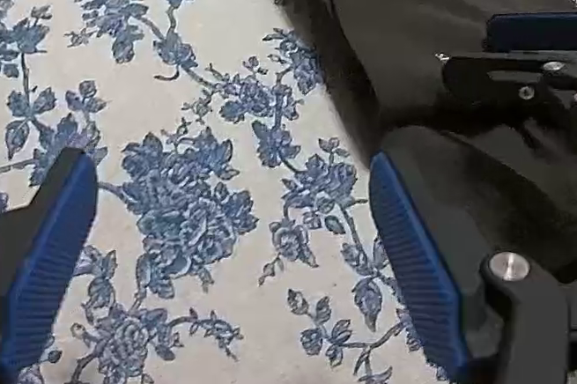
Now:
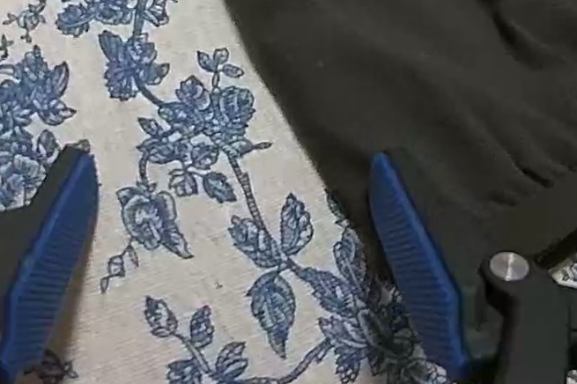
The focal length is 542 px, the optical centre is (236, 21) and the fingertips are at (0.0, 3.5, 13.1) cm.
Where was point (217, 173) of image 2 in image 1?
[333, 216]
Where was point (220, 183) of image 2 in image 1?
[335, 222]
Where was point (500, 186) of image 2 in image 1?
[520, 221]
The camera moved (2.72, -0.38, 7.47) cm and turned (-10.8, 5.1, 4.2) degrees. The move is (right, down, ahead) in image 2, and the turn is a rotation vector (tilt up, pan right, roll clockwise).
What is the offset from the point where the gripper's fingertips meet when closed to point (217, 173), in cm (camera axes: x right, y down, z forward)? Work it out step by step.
In image 1: (333, 216)
Lens distortion: too large to triangulate
Depth ≈ 13.0 cm
Right of the camera = (x − centre x) × depth ÷ focal length = (217 − 236) × 13.0 ÷ 542 = -0.5 cm
Down from the camera = (y − centre y) × depth ÷ focal length = (173 − 21) × 13.0 ÷ 542 = 3.6 cm
Offset = (right, down, depth) − fingertips = (-0.5, 3.6, 13.0) − (0.0, 3.5, 13.1) = (-0.5, 0.1, -0.1) cm
Between the fingers? yes
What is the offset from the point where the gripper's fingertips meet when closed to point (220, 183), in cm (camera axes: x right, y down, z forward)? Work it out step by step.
In image 1: (335, 222)
Lens distortion: too large to triangulate
Depth ≈ 12.8 cm
Right of the camera ≈ -0.4 cm
Down from the camera ≈ 4.0 cm
Offset = (right, down, depth) − fingertips = (-0.4, 4.0, 12.8) − (0.0, 3.5, 13.1) = (-0.4, 0.5, -0.3) cm
Between the fingers? yes
